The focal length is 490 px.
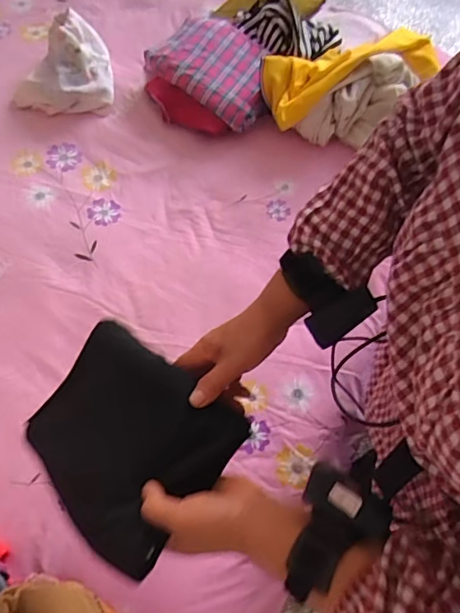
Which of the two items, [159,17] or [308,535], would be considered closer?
[308,535]

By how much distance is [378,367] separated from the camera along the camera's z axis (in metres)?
0.708

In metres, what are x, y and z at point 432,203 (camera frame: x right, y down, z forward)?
(0.140, -0.071, 0.342)

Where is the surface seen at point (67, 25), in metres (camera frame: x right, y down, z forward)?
(-0.315, -0.544, 0.932)

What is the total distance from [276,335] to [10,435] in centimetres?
51.6

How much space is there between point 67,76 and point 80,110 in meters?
0.069

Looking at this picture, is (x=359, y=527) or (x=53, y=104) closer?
(x=359, y=527)

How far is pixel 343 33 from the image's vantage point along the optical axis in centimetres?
100.4

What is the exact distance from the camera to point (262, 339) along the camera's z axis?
483mm

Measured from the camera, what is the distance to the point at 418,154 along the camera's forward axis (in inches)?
16.29

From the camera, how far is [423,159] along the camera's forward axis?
16.16 inches

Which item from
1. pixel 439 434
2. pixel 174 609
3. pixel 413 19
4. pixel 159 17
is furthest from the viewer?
pixel 413 19

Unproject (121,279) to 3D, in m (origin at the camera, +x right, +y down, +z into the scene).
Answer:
(-0.191, -0.048, 0.865)

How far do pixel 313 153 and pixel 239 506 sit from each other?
71.6 cm

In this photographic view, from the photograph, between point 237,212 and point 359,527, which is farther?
point 237,212

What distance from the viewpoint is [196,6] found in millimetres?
1079

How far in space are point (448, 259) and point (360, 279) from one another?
0.140 meters

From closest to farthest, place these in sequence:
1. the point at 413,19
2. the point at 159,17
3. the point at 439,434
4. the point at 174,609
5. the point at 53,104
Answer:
the point at 439,434 < the point at 174,609 < the point at 53,104 < the point at 159,17 < the point at 413,19

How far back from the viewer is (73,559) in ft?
2.350

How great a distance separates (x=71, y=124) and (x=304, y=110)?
473 mm

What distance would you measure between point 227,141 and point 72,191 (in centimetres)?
31.4

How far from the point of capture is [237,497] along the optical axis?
436 millimetres

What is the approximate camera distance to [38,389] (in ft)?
2.640
